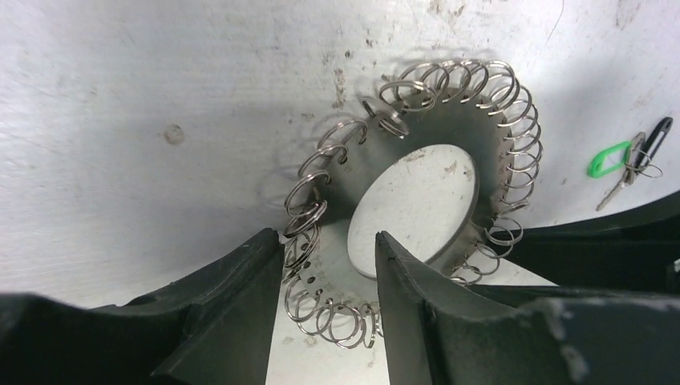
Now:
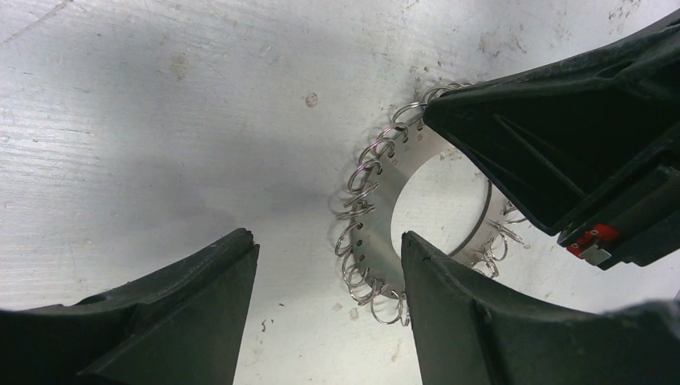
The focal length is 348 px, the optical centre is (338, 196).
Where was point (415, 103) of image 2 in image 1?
[342, 104]
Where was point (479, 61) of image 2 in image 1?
[432, 26]
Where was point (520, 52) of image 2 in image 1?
[496, 1]
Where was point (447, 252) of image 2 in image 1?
[420, 257]
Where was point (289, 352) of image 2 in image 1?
out of view
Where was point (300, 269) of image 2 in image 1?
hidden
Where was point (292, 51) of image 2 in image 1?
[116, 76]
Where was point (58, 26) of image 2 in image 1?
out of view
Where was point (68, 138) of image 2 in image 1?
out of view
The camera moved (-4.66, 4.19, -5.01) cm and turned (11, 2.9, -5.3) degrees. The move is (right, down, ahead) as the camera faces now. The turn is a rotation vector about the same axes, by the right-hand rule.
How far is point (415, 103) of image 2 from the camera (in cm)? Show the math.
Same point in image 1: (342, 104)
Lens distortion: small
Corrected for the turn = (342, 104) rotated by (-11, -2.9, 5.3) degrees = (330, 173)
Disparity in x = 330 - 415 = -85 px
Pixels from centre = 330 - 338 = -8 px
Depth = (focal length × move right - pixels from centre × move ahead) / disparity = (348 × (-4.66) - (-8) × (-5.01)) / (-85) = (-1621.68 - 40.08) / (-85) = -1661.76 / (-85) = 19.6 cm
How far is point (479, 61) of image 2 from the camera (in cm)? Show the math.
Same point in image 1: (432, 26)
Lens distortion: small
Corrected for the turn = (432, 26) rotated by (-11, -2.9, 5.3) degrees = (419, 112)
Disparity in x = 419 - 479 = -60 px
Pixels from centre = 419 - 338 = 81 px
Depth = (focal length × move right - pixels from centre × move ahead) / disparity = (348 × (-4.66) - 81 × (-5.01)) / (-60) = (-1621.68 - (-405.81)) / (-60) = -1215.87 / (-60) = 20.3 cm
